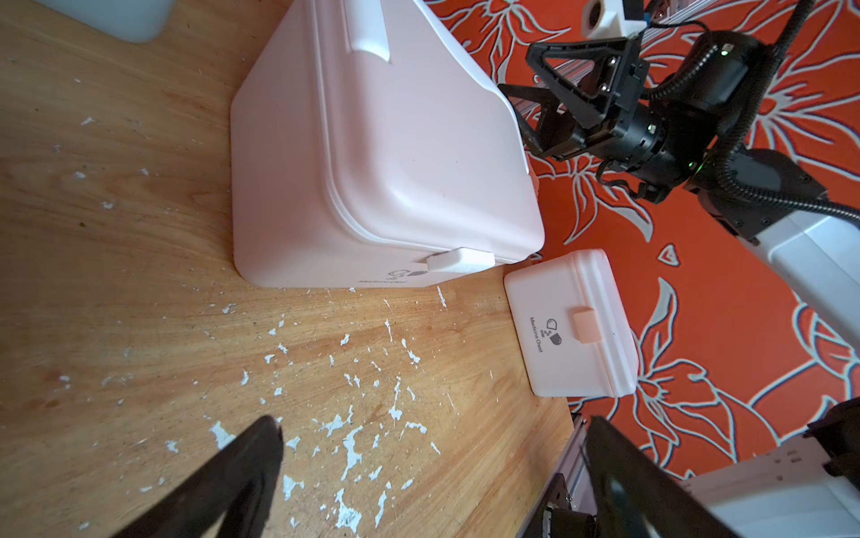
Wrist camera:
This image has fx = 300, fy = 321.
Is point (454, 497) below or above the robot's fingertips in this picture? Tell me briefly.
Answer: Point (454, 497) appears below the robot's fingertips in the picture.
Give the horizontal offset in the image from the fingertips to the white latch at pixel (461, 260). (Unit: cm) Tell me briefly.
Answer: About 1.7 cm to the right, I think.
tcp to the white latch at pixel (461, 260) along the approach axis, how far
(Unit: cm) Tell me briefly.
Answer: 10.5 cm along the approach axis.
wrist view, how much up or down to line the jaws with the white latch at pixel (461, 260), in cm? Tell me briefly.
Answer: It's 0.3 cm up.
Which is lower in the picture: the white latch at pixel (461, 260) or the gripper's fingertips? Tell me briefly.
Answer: In the picture, the gripper's fingertips appear lower than the white latch at pixel (461, 260).
